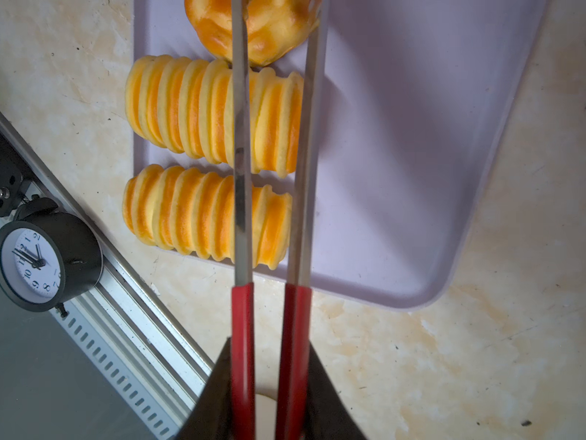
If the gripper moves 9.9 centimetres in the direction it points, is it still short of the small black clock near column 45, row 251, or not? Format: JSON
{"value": true}

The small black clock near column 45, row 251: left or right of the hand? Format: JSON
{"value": "left"}

